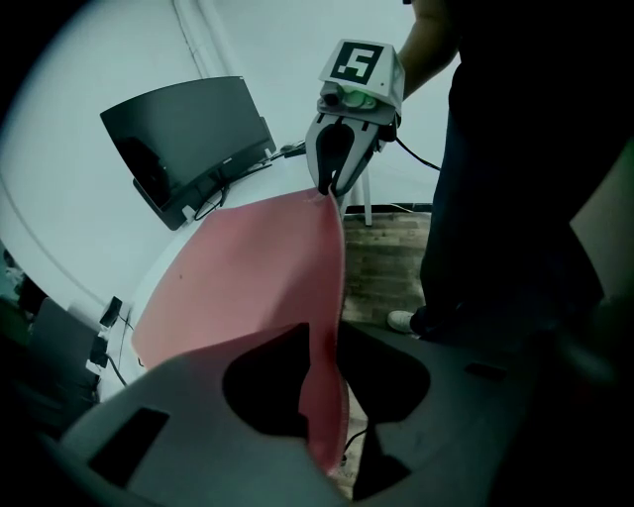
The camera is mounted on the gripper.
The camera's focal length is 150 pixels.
Compare the depth of the spot at (365, 183) and the spot at (275, 238); which is closer to the camera? -> Closer: the spot at (275, 238)
camera distance: the spot at (400, 244) less than the spot at (356, 200)? Reply YES or NO. -> YES.
depth from camera for the wooden floor at (381, 258)
Answer in millimetres. -> 1019 mm, roughly.
Using depth, how far is the wooden floor at (381, 258) from the spot at (407, 171)? Answer in millimetres. -> approx 707 mm
Work out how far the spot at (266, 176) is from the spot at (365, 183). Answer in millimetres. -> Just about 824 mm.
Which of these is closer to the viewer: the spot at (380, 235) or the spot at (266, 176)? -> Should be the spot at (266, 176).
how far away is the spot at (400, 244) from the spot at (356, 200)
Answer in millimetres. -> Best guess: 542 mm.
